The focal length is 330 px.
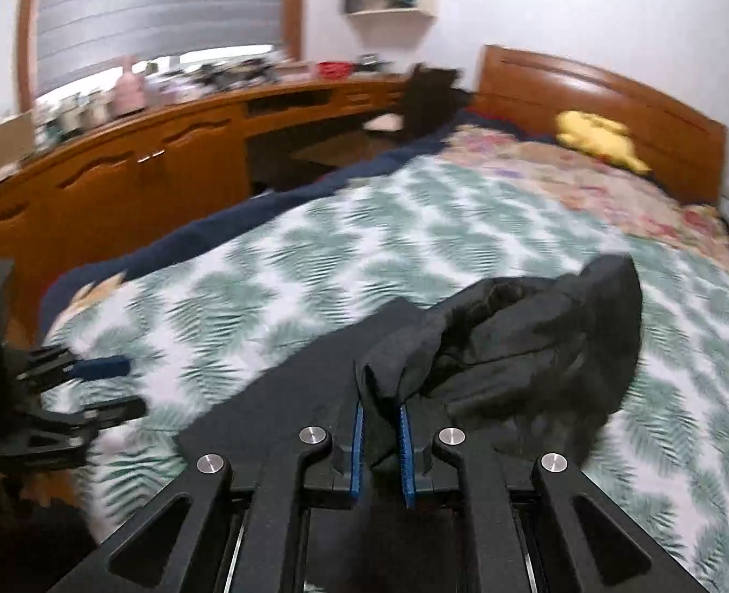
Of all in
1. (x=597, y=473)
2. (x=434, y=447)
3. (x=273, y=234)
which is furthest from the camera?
(x=273, y=234)

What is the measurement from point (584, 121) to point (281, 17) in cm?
166.6

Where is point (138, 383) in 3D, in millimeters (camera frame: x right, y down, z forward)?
(-273, 107, 327)

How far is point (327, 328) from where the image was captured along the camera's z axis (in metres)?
0.43

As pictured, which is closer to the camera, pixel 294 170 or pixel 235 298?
pixel 235 298

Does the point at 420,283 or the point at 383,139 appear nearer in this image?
the point at 420,283

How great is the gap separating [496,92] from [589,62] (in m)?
0.58

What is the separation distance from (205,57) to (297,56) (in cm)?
55.5

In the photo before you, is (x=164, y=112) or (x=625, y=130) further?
(x=625, y=130)

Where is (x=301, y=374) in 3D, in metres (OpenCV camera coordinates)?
(-0.066, 0.082, 0.341)

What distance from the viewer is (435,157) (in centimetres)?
106.6

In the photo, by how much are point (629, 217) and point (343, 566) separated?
1.21 metres

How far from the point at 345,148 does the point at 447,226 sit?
920mm

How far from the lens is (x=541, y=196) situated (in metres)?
0.87

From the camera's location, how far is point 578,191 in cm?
97.7

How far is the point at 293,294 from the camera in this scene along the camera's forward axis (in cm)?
49.1

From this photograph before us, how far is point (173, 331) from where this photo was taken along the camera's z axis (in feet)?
1.34

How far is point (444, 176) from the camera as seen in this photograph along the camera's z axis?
0.91m

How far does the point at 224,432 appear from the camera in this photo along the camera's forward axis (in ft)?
0.92

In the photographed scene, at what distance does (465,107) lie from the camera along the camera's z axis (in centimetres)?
153.2

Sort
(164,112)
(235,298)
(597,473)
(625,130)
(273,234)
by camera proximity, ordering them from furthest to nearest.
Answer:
(625,130) > (164,112) > (273,234) > (235,298) > (597,473)

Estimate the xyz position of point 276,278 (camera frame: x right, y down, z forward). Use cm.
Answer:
(-14.1, -2.9, 52.2)

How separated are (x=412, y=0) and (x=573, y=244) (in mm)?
1708
